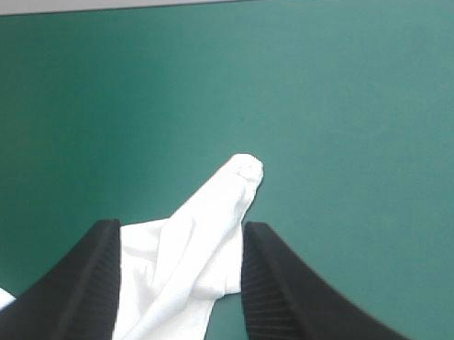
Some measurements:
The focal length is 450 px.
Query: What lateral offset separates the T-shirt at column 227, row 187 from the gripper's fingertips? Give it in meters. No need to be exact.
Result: right: 0.04
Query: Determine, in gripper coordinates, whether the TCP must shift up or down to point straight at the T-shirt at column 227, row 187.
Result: down
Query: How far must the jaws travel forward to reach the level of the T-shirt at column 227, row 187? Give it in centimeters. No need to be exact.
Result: 26
